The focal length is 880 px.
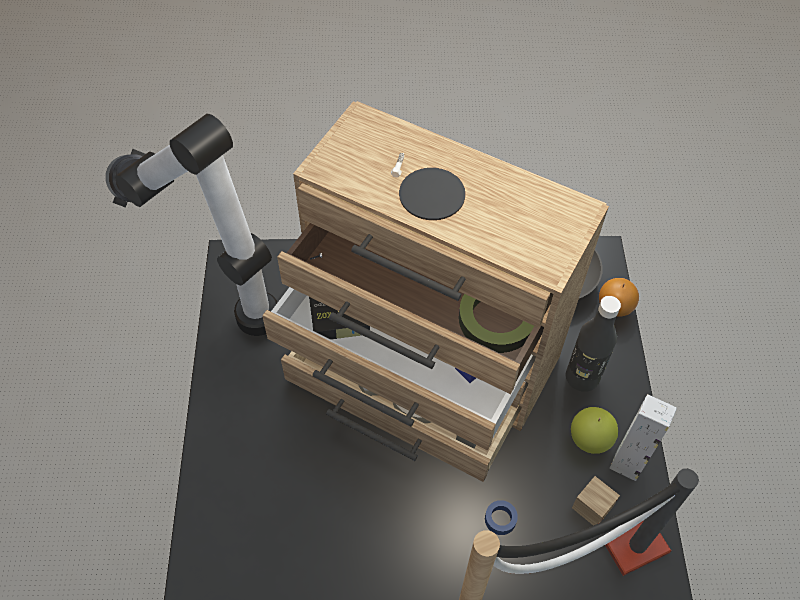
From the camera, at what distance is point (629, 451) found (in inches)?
53.45

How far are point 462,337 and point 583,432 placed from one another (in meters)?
0.340

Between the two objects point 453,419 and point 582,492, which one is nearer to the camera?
point 453,419

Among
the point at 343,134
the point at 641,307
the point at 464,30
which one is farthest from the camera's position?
the point at 464,30

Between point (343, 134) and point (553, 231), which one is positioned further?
point (343, 134)

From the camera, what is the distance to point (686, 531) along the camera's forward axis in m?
2.254

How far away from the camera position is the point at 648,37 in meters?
3.294

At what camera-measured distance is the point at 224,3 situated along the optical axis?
133.06 inches

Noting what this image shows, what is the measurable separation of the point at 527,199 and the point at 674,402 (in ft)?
4.759

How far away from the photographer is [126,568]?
219.0 cm

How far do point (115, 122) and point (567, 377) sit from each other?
211.5 cm

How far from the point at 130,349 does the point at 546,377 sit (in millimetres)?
1474

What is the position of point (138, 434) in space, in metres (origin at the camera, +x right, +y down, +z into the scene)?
(-0.713, 0.367, 2.389)

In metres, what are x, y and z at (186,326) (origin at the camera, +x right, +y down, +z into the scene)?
(-0.629, 0.078, 2.579)

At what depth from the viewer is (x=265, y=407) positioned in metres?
1.488

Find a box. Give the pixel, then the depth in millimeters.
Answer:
[643, 437], 1305 millimeters

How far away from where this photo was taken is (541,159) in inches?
116.23

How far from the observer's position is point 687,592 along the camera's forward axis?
1.325 meters

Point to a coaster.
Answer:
(432, 194)
